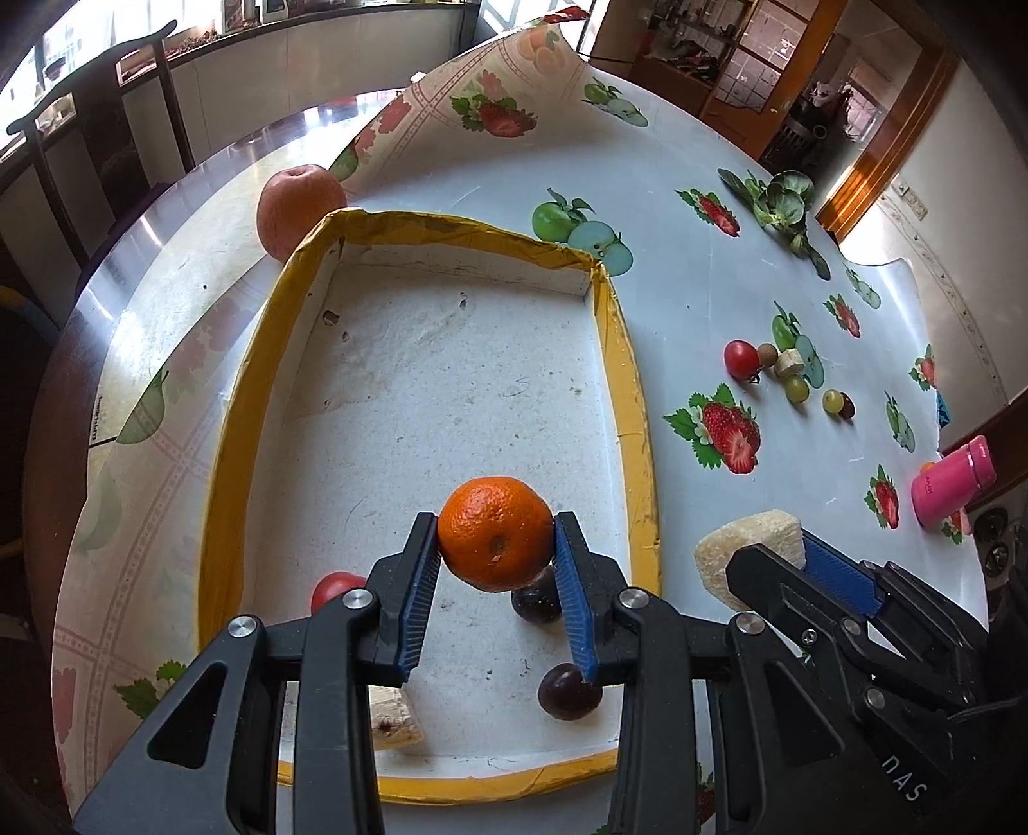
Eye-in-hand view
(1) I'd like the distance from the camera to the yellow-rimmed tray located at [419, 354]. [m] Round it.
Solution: 0.23
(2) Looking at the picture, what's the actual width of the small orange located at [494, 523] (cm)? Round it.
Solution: 3
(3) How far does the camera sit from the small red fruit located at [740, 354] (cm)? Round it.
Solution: 27
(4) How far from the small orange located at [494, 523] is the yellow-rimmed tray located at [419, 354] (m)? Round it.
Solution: 0.15
